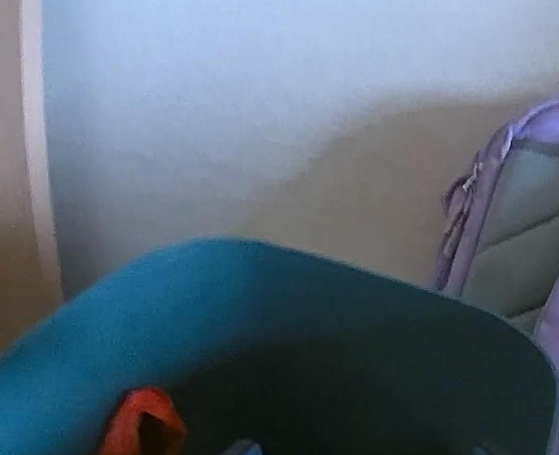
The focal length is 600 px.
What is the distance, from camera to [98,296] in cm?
28.4

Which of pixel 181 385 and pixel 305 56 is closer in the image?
pixel 181 385

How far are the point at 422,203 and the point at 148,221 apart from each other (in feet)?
1.08

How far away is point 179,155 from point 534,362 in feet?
1.57

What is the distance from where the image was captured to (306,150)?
58.9cm

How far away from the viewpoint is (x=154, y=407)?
0.31m

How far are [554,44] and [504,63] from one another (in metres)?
0.05

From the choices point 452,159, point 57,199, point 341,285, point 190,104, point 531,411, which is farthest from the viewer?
point 57,199

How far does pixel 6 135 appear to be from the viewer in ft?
2.00

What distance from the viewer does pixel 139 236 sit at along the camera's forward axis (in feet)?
2.38

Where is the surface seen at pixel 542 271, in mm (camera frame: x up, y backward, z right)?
(-28, -397, 183)

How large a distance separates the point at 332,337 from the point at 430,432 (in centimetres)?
7.8

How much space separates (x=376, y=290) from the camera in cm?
31.8

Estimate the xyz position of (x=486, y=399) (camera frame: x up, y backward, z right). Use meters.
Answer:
(-0.086, -0.288, 0.105)

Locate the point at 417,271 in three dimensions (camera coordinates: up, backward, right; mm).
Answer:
(-42, -581, 134)

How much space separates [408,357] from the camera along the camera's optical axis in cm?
31.9

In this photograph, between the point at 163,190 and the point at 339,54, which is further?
the point at 163,190

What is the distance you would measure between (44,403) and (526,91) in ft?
1.40

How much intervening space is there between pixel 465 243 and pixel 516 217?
44mm

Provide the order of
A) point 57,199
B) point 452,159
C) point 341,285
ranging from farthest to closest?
1. point 57,199
2. point 452,159
3. point 341,285

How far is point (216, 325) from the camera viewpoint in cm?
35.4

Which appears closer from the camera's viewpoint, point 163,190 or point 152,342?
point 152,342

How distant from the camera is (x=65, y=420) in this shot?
0.27 meters
